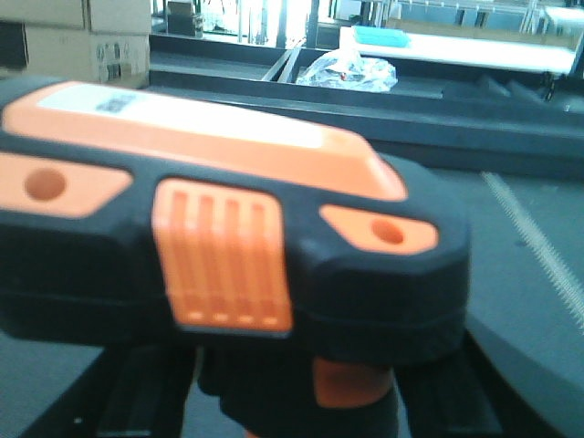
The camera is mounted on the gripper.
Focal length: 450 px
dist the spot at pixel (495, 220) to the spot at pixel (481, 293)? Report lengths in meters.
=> around 0.175 metres
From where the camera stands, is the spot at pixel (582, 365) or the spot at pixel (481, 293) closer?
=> the spot at pixel (582, 365)
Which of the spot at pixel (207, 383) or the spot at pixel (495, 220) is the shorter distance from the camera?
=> the spot at pixel (207, 383)
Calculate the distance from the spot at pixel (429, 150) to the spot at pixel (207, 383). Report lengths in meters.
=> around 0.712 metres
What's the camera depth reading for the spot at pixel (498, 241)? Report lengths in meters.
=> around 0.578 metres
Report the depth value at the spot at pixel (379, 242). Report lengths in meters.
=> around 0.070 metres
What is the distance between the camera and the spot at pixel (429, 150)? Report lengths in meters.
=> around 0.757 metres
